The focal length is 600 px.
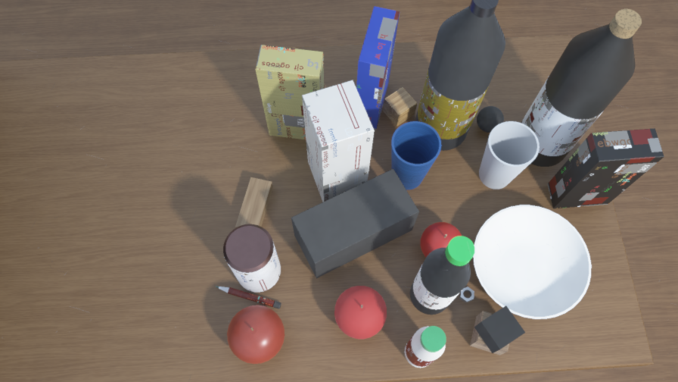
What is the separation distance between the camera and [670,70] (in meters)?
1.92

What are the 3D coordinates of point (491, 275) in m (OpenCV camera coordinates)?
(0.225, 0.125, 0.878)

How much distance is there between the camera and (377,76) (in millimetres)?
836

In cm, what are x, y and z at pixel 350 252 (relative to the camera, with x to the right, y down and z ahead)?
(1.7, 8.7, 84.5)

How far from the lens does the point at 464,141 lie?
0.97 m

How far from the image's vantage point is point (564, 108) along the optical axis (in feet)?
2.64

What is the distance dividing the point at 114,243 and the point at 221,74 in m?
0.33

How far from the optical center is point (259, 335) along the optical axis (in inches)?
30.78

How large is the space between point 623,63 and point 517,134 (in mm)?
193

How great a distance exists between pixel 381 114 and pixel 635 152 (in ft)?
1.28

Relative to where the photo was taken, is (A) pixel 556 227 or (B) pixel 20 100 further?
(B) pixel 20 100

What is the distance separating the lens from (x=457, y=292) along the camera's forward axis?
2.422 ft

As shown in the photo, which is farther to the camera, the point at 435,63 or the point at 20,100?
the point at 20,100

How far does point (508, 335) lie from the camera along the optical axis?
0.77m

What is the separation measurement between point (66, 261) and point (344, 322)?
430mm

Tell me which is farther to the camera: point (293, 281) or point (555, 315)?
point (293, 281)

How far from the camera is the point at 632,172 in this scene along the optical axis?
81.4 centimetres
